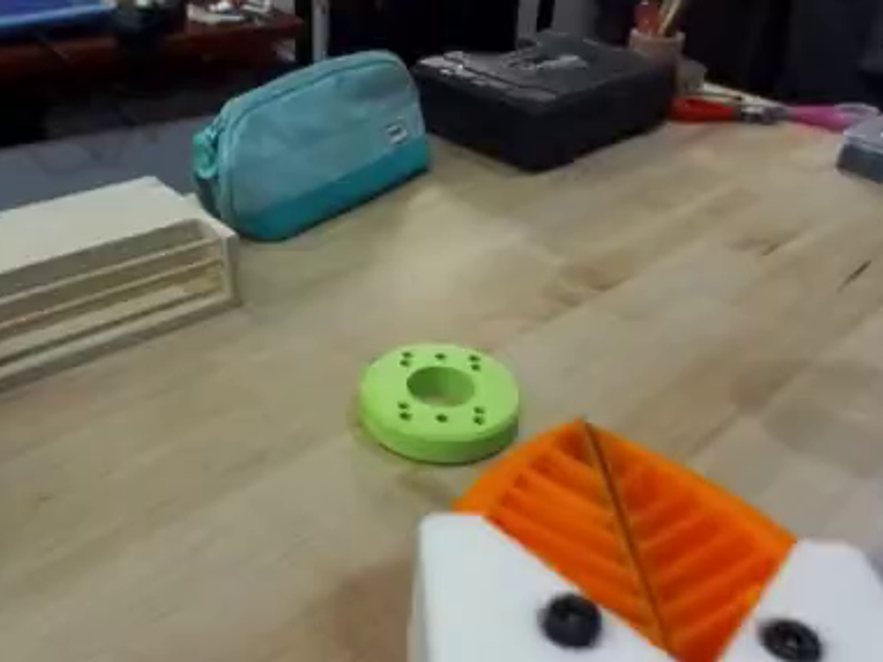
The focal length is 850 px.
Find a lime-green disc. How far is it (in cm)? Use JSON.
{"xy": [438, 393], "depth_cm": 47.9}
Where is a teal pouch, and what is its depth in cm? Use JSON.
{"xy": [312, 142], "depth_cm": 63.9}
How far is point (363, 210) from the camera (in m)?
0.686
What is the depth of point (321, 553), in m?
0.387
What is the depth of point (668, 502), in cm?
16.4
